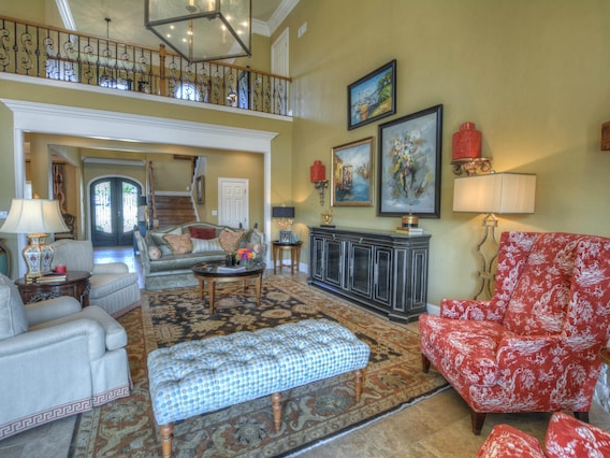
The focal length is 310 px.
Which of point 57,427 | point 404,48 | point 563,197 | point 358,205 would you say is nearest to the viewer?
point 57,427

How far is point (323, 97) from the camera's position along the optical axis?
584cm

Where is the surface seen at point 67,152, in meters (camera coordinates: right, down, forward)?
(-6.27, -2.02, 7.93)

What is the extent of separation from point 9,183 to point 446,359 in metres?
6.47

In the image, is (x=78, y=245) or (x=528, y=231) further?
(x=78, y=245)

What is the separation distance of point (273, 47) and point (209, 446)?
330 inches

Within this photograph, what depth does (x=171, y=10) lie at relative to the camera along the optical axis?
2.65m

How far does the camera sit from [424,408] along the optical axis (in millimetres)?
2102

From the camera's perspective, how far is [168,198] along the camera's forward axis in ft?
32.4

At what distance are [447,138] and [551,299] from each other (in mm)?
2051

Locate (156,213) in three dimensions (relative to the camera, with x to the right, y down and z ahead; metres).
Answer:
(-4.53, -0.47, 9.24)

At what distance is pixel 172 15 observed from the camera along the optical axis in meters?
2.67

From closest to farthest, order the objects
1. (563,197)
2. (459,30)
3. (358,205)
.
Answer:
(563,197) < (459,30) < (358,205)

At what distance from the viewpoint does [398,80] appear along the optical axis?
13.5ft

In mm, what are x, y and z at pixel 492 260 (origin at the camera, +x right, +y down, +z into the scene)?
(1769, 300, 2964)

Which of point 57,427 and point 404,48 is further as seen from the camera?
point 404,48

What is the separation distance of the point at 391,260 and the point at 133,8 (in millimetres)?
8121

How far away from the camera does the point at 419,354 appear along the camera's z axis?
9.31ft

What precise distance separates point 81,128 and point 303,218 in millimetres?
4337

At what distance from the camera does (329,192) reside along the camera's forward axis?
5.70m

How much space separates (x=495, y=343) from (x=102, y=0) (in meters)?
9.41

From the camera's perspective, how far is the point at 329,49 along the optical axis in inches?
221

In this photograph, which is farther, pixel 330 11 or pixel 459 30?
pixel 330 11
